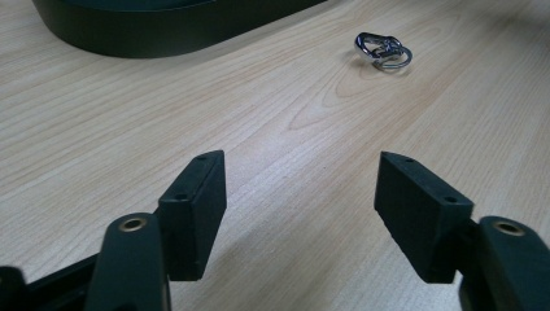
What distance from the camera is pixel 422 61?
22.1 centimetres

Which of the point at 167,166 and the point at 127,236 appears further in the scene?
the point at 167,166

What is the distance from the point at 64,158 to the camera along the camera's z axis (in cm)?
13.3

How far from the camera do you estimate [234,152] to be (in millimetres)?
147

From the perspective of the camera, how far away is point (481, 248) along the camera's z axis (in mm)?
60

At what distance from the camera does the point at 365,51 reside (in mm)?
196

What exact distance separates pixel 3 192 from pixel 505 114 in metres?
0.286

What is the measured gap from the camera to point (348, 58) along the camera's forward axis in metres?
0.211

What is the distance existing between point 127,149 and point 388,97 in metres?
0.161

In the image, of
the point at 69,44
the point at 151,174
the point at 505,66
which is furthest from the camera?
the point at 505,66

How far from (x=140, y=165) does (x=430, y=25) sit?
275 millimetres

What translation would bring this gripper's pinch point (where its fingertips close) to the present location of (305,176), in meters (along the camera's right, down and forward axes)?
(0.006, 0.003, 0.029)

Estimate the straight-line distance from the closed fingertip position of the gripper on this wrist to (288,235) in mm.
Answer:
29

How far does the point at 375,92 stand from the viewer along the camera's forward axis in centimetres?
19.0

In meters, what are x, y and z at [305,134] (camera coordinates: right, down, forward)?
(0.017, -0.012, 0.160)

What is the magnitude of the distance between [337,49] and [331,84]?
0.045 metres

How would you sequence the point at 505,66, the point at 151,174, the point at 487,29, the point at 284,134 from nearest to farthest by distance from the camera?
the point at 151,174 < the point at 284,134 < the point at 505,66 < the point at 487,29

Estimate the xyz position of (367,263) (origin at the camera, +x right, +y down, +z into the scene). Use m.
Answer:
(0.039, 0.046, 0.119)

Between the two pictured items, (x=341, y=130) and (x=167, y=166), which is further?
(x=341, y=130)

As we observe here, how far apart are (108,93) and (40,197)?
0.223 feet

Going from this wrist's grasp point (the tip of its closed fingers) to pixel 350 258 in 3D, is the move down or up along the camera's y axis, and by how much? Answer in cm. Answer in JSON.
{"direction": "down", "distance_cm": 3.6}

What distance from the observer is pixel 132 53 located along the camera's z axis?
0.591 feet

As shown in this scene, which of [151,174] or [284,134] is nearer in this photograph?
[151,174]

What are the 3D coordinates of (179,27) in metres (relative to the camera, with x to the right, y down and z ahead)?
(-0.061, -0.082, 0.178)

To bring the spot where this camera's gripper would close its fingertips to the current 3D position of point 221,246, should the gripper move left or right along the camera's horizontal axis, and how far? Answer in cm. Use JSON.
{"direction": "left", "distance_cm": 3.2}

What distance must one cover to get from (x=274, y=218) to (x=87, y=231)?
0.077m

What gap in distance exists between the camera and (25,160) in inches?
5.12
